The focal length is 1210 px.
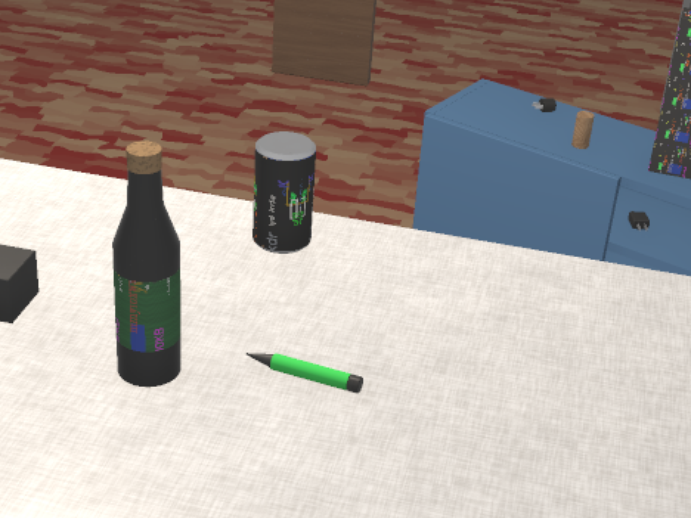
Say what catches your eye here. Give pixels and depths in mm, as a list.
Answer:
- can [284,192]: 1300 mm
- marker [310,371]: 1136 mm
- bottle [146,276]: 1059 mm

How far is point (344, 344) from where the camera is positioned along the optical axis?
120.1 centimetres

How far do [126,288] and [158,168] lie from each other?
116 millimetres

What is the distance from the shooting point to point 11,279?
3.847 ft

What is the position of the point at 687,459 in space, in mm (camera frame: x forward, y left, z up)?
(1083, -302, -178)

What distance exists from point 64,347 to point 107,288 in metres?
0.112

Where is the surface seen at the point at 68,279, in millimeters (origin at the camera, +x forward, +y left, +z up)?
(1270, 292, -22)

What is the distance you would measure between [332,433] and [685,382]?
357mm

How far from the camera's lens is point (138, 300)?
1.071 m

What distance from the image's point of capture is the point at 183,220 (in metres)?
1.394

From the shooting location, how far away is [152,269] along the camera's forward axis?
41.59 inches

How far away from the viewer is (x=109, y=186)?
145.4 centimetres

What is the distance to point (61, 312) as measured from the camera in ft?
3.993

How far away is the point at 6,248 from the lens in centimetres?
121.8
